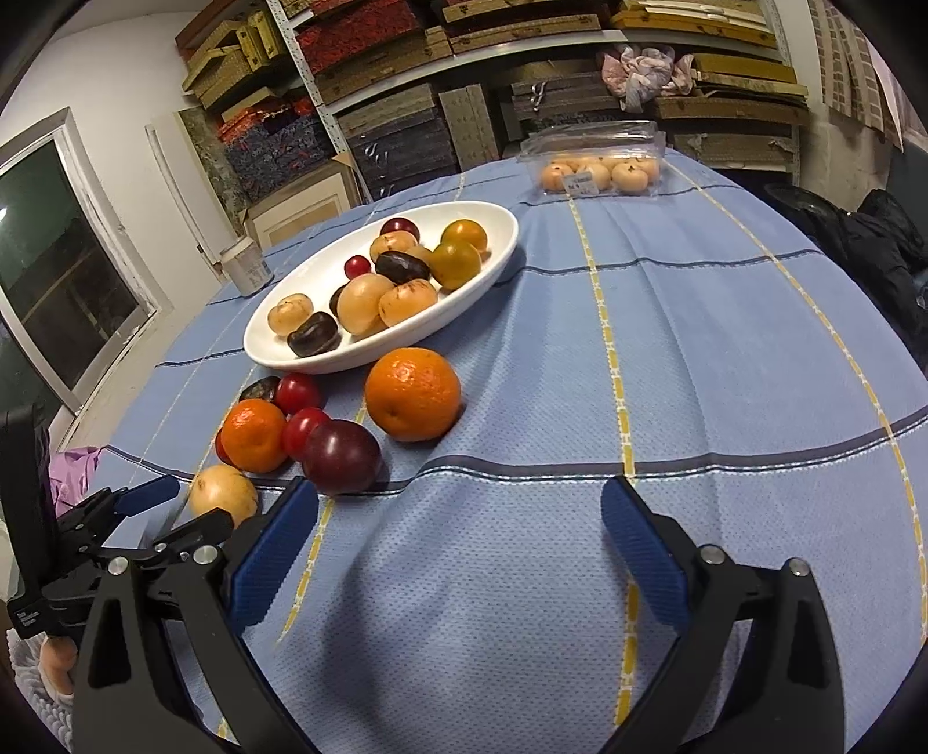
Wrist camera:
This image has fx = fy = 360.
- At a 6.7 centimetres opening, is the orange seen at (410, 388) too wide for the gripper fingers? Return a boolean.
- false
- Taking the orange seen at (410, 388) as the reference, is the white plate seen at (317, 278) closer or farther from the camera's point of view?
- farther
